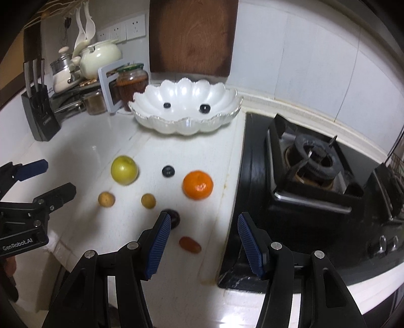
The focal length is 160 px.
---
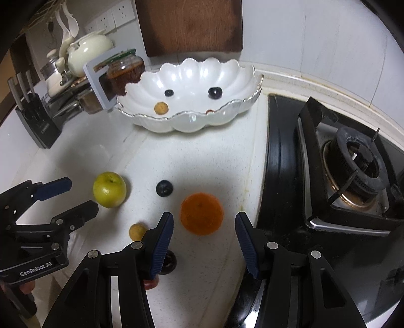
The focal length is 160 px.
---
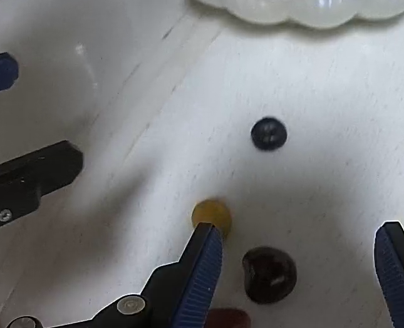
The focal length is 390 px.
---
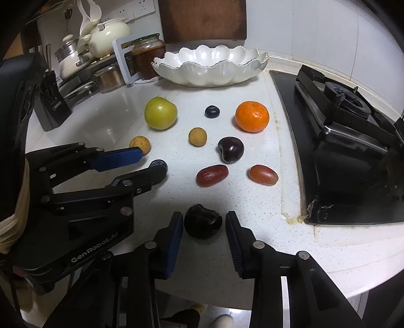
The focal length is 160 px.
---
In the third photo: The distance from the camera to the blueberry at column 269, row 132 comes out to 22.9 centimetres.
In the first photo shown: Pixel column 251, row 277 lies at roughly 15.3 centimetres from the camera.
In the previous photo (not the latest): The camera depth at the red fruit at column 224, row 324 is 17.6 centimetres.
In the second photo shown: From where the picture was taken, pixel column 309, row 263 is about 5.5 centimetres away.
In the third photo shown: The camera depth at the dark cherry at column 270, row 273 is 17.6 centimetres.
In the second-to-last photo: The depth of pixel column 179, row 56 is 31.0 centimetres.
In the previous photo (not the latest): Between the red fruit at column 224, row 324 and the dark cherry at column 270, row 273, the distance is 3.4 centimetres.
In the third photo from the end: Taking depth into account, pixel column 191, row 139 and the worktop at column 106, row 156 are 16.6 centimetres apart.
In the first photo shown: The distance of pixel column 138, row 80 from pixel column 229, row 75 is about 26.3 centimetres.
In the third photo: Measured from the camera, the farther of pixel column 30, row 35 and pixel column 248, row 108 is pixel column 30, row 35.
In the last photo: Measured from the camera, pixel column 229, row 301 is 8.8 centimetres away.
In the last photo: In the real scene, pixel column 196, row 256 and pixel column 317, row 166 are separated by 16.1 centimetres, point to point.
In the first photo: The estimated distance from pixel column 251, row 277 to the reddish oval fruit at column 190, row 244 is 8.8 centimetres.
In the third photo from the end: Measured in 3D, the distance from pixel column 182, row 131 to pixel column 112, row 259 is 19.3 centimetres.
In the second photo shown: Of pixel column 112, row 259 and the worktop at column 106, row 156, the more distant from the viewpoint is the worktop at column 106, row 156.
